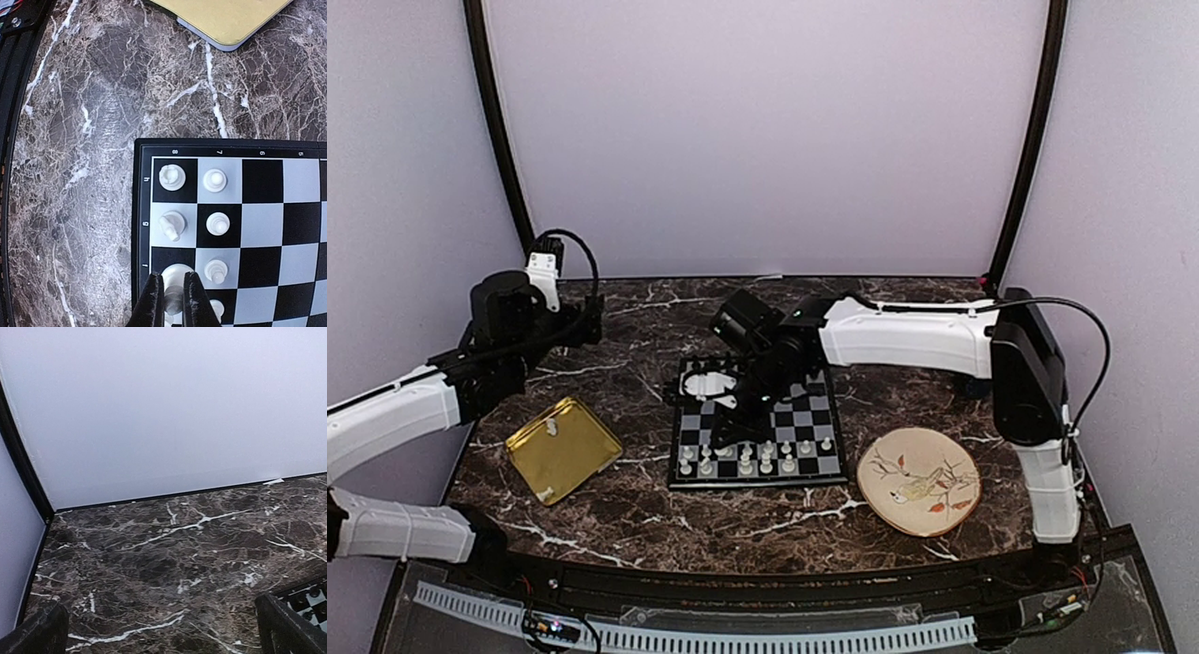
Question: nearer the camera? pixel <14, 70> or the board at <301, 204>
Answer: board at <301, 204>

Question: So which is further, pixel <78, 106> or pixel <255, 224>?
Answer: pixel <78, 106>

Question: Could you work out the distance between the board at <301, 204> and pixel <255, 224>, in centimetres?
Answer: 3.8

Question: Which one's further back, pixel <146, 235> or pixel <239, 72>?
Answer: pixel <239, 72>

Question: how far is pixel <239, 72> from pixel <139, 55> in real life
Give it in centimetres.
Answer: 9.2

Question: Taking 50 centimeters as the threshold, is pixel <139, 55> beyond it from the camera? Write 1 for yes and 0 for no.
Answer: 0

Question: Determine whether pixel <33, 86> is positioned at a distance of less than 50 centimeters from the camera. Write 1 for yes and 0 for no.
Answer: 1

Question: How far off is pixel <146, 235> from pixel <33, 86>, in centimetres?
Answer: 18.9

